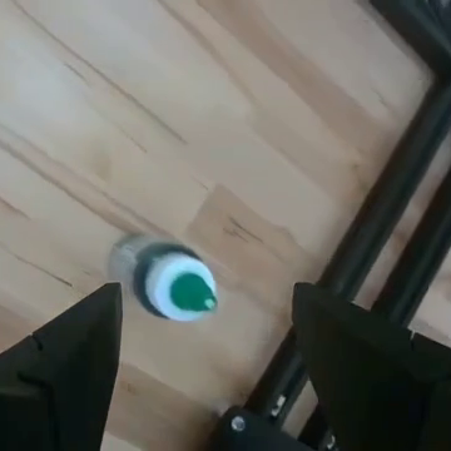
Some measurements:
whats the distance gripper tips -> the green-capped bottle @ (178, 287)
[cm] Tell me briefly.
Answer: My estimate: 8.5 centimetres.
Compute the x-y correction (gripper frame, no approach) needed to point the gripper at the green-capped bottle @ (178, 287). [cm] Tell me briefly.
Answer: Go 0.6 centimetres left and 3.9 centimetres down.
